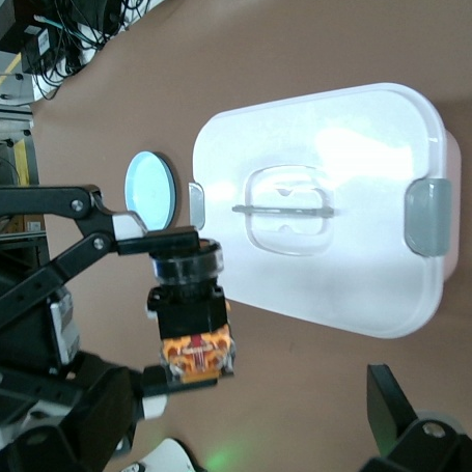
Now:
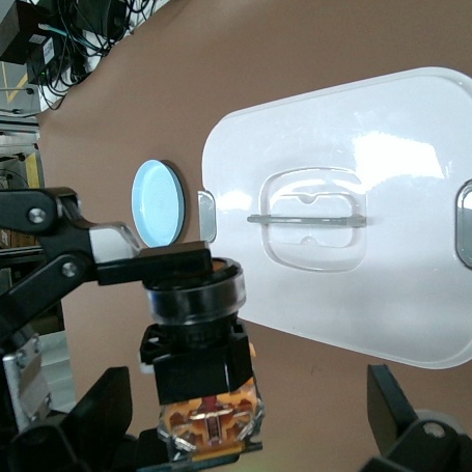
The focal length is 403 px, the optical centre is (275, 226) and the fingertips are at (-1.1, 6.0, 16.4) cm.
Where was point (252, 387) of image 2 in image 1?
[227, 331]
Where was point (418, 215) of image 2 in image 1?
[376, 208]
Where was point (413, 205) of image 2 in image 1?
[372, 200]
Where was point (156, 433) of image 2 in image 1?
[157, 366]
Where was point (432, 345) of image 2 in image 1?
[381, 318]
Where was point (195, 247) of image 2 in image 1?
[187, 230]
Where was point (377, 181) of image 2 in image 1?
[343, 178]
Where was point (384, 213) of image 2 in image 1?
[348, 205]
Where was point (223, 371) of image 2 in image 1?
[206, 317]
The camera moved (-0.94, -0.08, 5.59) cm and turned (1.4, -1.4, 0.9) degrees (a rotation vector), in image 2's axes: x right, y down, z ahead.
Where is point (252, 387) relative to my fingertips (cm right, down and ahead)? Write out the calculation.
In image 1: (227, 331)
Lens distortion: small
Corrected for the turn = (227, 331) rotated by (-1.4, 1.4, -0.9) degrees = (238, 342)
Shift in y = 342 - 387 = -45 px
Pixels from centre = 342 - 226 = 116 px
Depth = (focal length * move down - pixels from centre * move ahead) / shift = (403 * (-0.08) - 116 * 5.59) / (-45) = (-32.24 - 648.44) / (-45) = -680.68 / (-45) = 15.1 cm
Right of the camera = (x - centre x) * depth / focal length = (252 - 275) * 15.1 / 403 = -0.9 cm
Down from the camera = (y - centre y) * depth / focal length = (387 - 226) * 15.1 / 403 = 6.0 cm
From the fingertips = (right, down, depth) - fingertips = (-0.9, 6.0, 15.1) - (-1.1, 6.0, 16.4) = (0.2, 0.0, -1.3) cm
Between the fingers? yes
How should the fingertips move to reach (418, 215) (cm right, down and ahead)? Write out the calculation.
In image 1: (376, 208)
Lens distortion: small
Corrected for the turn = (376, 208) rotated by (-1.4, 1.4, -0.9) degrees = (386, 216)
Shift in x = 386 - 418 = -32 px
Pixels from centre = 386 - 275 = 111 px
Depth = (focal length * move right - pixels from centre * move ahead) / shift = (403 * (-0.94) - 111 * 5.59) / (-32) = (-378.82 - 620.49) / (-32) = -999.31 / (-32) = 31.2 cm
Right of the camera = (x - centre x) * depth / focal length = (418 - 275) * 31.2 / 403 = 11.1 cm
Down from the camera = (y - centre y) * depth / focal length = (215 - 226) * 31.2 / 403 = -0.9 cm
From the fingertips = (right, down, depth) - fingertips = (11.1, -0.9, 31.2) - (-1.1, 6.0, 16.4) = (12.2, -6.9, 14.8) cm
Between the fingers? no
